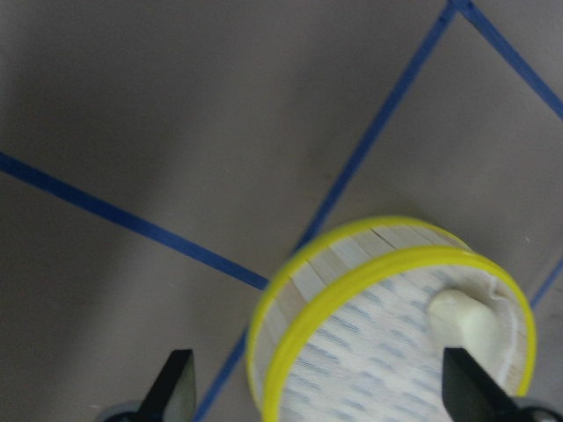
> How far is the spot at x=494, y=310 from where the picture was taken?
~269 mm
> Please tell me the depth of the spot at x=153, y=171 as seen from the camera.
~256 mm
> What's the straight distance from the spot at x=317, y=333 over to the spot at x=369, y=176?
~118 mm
